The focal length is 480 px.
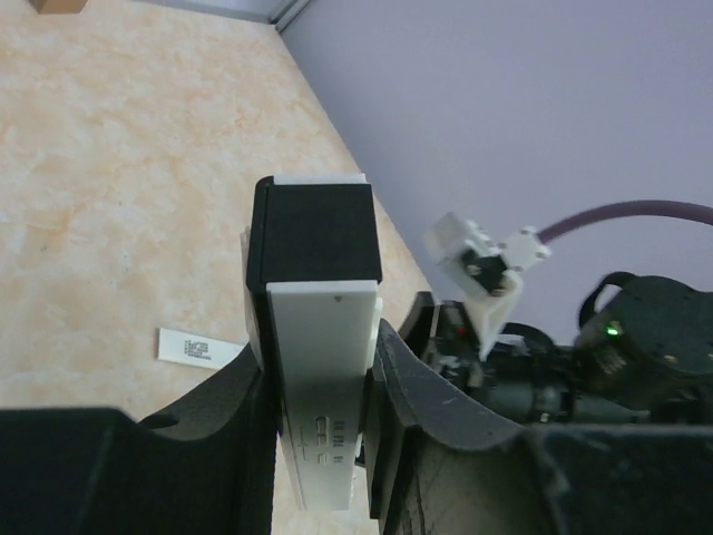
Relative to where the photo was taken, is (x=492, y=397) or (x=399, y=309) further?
(x=399, y=309)

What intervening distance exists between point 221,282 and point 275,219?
0.41 meters

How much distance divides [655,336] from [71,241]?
404mm

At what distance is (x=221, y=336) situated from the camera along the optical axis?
45.2cm

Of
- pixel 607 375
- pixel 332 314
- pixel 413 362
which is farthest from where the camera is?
pixel 607 375

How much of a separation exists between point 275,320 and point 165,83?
21.69 inches

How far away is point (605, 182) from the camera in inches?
28.82

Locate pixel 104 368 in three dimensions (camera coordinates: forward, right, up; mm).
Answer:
(354, -192, -77)

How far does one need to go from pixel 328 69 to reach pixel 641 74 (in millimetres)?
487

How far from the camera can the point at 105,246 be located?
39.7cm

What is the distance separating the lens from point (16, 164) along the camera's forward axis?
0.37 metres

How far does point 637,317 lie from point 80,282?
14.94 inches

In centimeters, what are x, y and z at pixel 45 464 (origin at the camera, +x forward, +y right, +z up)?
(3.0, -2.0, -1.3)

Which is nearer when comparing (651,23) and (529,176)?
(651,23)

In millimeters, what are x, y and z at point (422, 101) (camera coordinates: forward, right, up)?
(810, 109, 276)

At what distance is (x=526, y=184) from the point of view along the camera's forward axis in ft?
2.56

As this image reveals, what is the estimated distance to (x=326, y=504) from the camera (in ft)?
0.53

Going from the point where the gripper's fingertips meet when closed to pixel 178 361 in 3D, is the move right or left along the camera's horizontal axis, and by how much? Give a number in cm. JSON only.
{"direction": "left", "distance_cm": 14.4}

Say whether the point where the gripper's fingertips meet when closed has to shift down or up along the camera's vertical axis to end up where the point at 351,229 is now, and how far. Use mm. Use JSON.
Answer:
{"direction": "up", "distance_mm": 26}

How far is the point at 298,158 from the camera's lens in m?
0.69

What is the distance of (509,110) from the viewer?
758 mm

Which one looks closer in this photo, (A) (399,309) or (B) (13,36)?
(B) (13,36)

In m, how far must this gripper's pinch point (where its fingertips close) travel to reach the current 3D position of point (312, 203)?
0.07

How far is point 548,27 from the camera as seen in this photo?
0.70 meters

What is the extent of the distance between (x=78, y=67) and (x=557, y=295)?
0.75 m

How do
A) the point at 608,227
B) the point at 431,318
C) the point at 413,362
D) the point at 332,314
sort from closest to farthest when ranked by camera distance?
1. the point at 332,314
2. the point at 413,362
3. the point at 431,318
4. the point at 608,227

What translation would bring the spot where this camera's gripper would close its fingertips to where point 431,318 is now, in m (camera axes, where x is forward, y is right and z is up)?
(0.167, 0.057, -0.014)
